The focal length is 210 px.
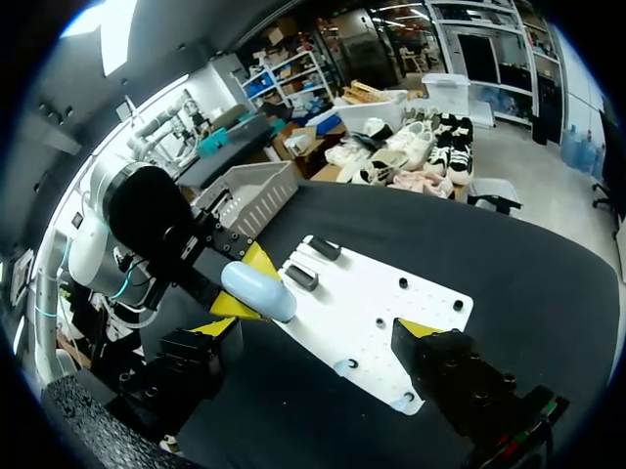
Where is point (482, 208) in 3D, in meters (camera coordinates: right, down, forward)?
(0.288, -0.064, 0.271)

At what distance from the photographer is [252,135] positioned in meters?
1.26

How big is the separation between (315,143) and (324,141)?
8.5cm

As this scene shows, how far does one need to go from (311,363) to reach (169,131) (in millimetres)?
2356

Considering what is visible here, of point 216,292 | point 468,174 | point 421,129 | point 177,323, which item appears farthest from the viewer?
point 421,129

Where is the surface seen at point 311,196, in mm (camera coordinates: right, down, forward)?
(-14, -115, 481)

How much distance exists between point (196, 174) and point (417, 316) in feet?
6.08

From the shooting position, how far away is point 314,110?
293.5 cm

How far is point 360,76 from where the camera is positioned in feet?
9.12

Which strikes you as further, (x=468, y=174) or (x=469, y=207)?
(x=468, y=174)

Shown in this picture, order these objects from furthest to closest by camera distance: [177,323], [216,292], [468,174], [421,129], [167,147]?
[167,147] → [421,129] → [468,174] → [177,323] → [216,292]

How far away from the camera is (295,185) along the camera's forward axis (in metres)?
0.52

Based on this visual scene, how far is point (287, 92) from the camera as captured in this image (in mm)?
3106

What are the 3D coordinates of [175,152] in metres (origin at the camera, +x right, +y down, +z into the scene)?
(-2.701, -1.766, 2.963)

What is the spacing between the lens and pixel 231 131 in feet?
4.42

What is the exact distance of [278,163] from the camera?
1.655 feet

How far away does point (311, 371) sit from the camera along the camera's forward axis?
0.23 m

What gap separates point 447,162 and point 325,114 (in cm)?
185.5

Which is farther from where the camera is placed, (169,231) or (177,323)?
(177,323)

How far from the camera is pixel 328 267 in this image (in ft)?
1.06

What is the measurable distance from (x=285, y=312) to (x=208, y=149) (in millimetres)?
2171

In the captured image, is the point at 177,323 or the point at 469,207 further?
the point at 177,323

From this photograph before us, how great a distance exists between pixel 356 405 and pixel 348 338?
90 millimetres
